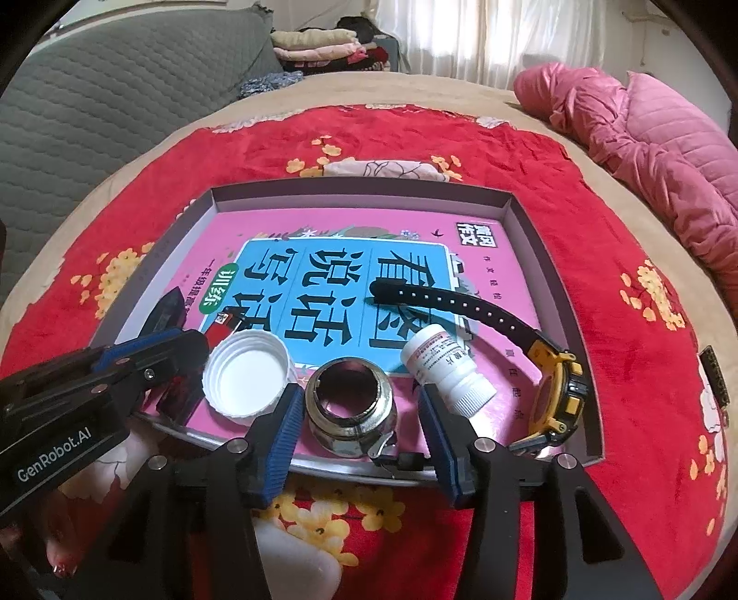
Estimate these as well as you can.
Could you estimate how far the pink book at pixel (323, 231) is from the camera in inches? Answer in a sentence.
Answer: It's about 9.0 inches away.
So how far away from us is the tray at pixel (520, 225) in this picture in inches? Tell me briefly.
Answer: About 7.9 inches from the camera.
Find the depth of the white cap at pixel (246, 376). (Unit: inches) Answer in a sentence.
Answer: It's roughly 5.7 inches from the lens.
Who's closer to the camera, pixel (235, 175) or the yellow watch at pixel (558, 393)? Answer in a sentence.
Answer: Pretty sure it's the yellow watch at pixel (558, 393).
